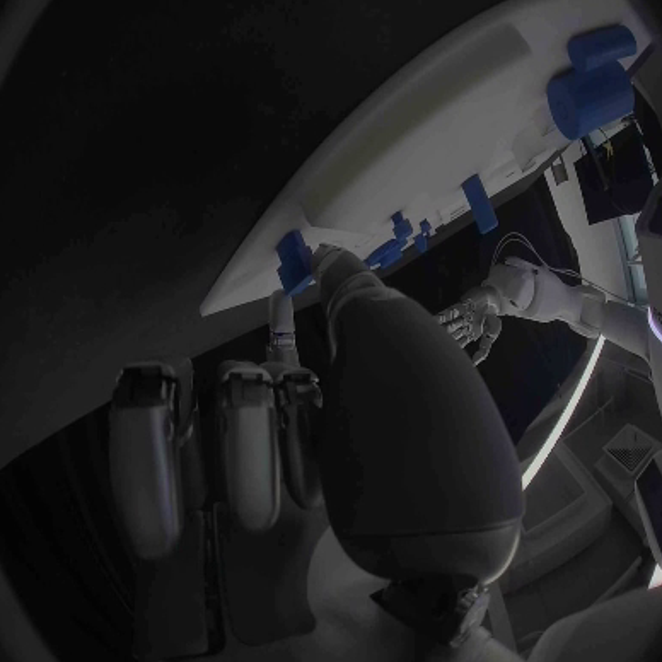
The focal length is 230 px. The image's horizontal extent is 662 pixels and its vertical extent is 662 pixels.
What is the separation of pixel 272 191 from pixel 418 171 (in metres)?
0.072

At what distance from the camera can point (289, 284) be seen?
132 mm

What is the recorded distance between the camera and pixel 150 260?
82mm

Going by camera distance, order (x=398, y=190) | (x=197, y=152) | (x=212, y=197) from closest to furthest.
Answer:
1. (x=197, y=152)
2. (x=212, y=197)
3. (x=398, y=190)

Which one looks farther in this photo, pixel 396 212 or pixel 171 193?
pixel 396 212

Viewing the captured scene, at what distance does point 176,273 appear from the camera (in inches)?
4.13

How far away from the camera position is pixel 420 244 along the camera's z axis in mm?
362

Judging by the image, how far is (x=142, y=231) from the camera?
0.217 feet

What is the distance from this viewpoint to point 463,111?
65 millimetres

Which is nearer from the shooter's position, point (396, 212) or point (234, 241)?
point (234, 241)

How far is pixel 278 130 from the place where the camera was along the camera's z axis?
0.221 ft

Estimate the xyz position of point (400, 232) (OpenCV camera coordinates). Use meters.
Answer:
(0.047, -0.053, 0.146)

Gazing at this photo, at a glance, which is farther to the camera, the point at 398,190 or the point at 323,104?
the point at 398,190

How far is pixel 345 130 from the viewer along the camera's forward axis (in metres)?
0.077

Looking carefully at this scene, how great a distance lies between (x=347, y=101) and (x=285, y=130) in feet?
0.079

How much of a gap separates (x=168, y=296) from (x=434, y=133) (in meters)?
0.152

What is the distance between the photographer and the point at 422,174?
0.343 feet

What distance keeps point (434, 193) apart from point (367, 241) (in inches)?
3.94

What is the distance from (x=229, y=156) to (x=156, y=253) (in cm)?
5.0

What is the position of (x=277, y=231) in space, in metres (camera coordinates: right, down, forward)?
(-0.029, -0.044, 0.118)

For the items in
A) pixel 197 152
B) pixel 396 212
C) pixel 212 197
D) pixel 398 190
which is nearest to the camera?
pixel 197 152

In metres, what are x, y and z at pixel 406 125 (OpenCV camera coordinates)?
(0.027, -0.060, 0.068)

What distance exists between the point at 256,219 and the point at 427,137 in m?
0.085
